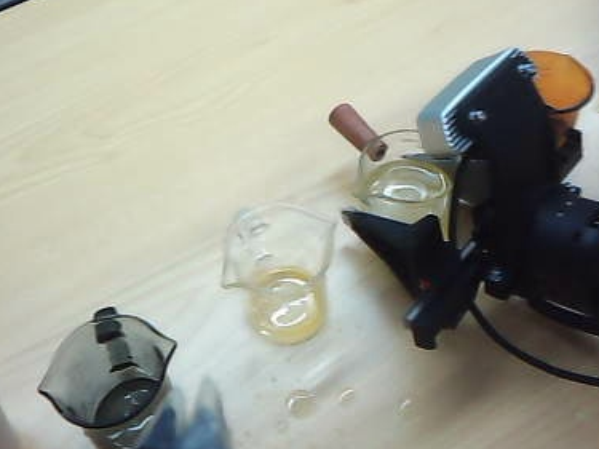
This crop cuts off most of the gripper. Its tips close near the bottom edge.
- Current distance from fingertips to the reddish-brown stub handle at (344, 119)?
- 397 mm.
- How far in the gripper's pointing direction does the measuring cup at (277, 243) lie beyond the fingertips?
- 319 mm.
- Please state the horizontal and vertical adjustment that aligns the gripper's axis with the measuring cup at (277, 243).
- 22 mm right and 204 mm down.
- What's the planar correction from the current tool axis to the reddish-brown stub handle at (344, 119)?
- 66 mm right and 136 mm down.
